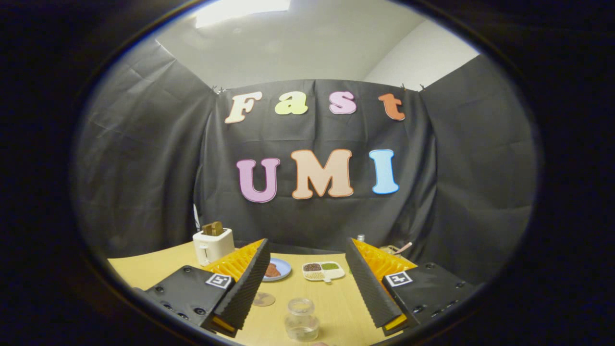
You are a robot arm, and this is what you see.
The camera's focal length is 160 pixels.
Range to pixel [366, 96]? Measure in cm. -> 98.4 cm or so.
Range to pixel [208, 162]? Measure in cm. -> 103.2 cm or so.
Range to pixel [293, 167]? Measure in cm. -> 95.7 cm or so.
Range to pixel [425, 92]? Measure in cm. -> 83.1 cm or so.
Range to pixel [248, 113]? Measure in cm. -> 107.4 cm or so.
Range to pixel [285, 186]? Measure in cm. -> 94.7 cm or so.
